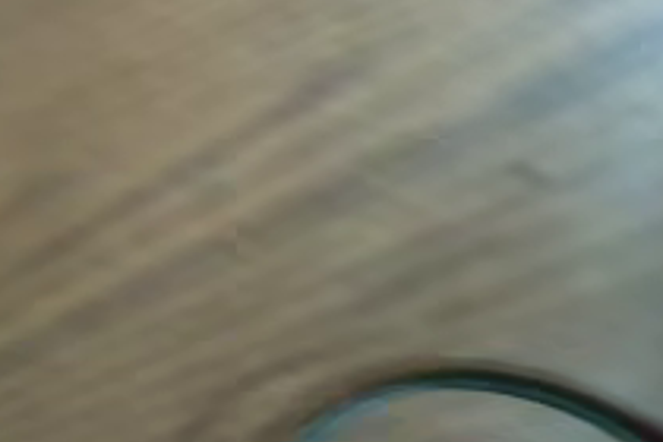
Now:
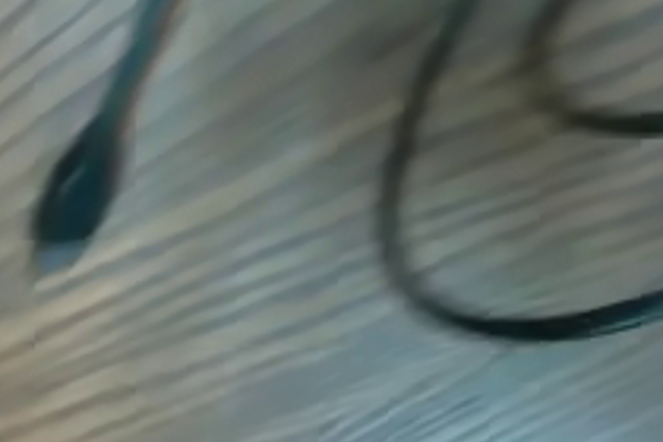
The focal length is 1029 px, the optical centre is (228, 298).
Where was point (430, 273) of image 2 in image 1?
out of view
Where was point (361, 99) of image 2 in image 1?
out of view
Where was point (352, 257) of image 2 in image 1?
out of view
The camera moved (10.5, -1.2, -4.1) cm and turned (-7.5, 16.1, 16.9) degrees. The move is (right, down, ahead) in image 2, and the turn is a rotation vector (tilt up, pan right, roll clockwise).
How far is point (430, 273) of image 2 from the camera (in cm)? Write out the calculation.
In image 1: out of view, so can't triangulate
Depth by eye ≈ 27.0 cm
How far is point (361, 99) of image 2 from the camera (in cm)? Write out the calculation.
In image 1: out of view, so can't triangulate
Depth by eye ≈ 25.7 cm
